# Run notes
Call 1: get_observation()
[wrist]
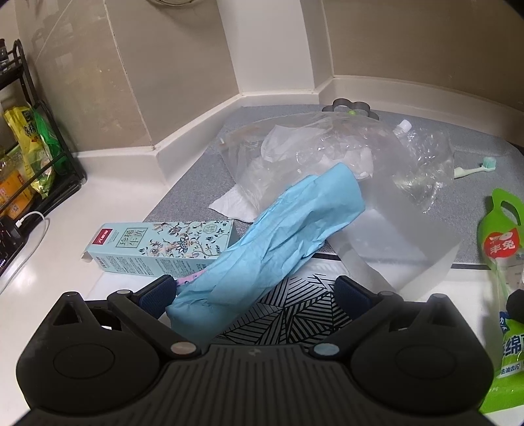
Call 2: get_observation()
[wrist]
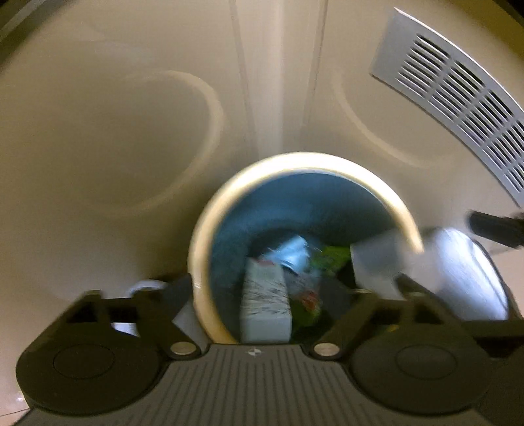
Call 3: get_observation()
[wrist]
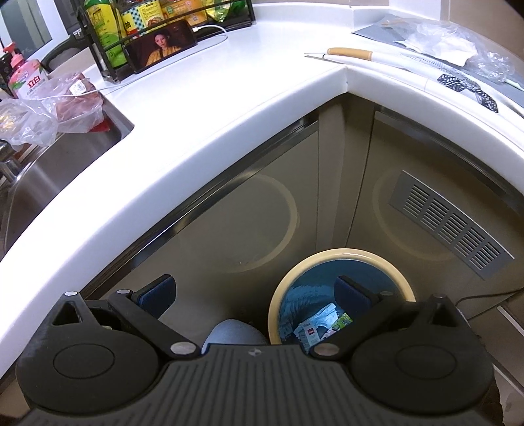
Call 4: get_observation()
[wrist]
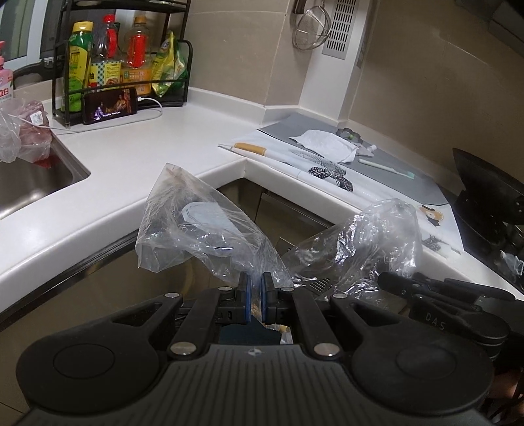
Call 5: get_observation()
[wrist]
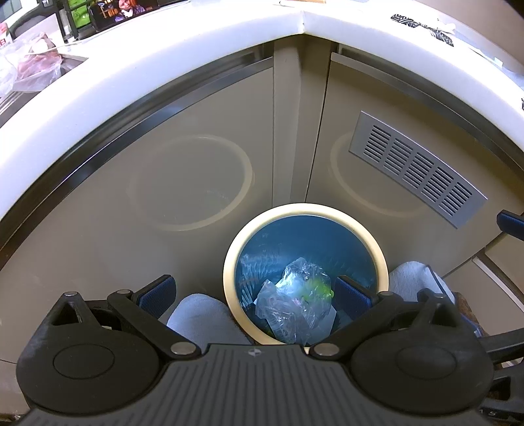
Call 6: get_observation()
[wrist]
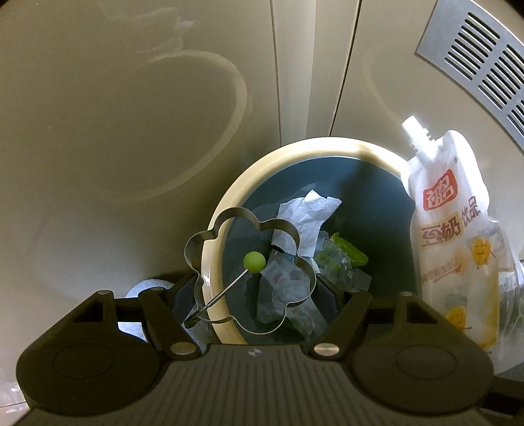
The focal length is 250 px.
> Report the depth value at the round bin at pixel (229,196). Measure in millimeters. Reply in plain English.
Close to 246 mm.
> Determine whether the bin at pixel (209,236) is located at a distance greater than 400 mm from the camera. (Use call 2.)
no
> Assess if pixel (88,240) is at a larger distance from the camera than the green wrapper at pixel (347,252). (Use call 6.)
no
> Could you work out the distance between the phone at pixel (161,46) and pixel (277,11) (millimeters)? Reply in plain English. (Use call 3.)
It's about 307 mm.
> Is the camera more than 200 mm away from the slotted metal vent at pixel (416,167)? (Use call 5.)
yes
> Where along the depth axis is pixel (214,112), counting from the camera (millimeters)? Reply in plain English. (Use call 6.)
191 mm, roughly.
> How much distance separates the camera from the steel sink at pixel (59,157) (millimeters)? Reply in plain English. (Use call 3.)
Around 413 mm.
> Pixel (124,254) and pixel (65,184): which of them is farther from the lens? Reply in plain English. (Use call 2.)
Probably pixel (124,254).
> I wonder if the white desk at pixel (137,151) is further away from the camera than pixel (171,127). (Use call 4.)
no
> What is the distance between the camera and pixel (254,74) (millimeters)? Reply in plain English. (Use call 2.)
It's about 230 mm away.
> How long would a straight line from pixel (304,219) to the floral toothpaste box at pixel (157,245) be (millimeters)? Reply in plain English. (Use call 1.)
I'd say 113 mm.
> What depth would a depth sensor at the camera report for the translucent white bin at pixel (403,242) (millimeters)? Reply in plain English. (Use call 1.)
It's about 169 mm away.
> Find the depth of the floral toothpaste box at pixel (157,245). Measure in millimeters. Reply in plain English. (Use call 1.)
178 mm from the camera.
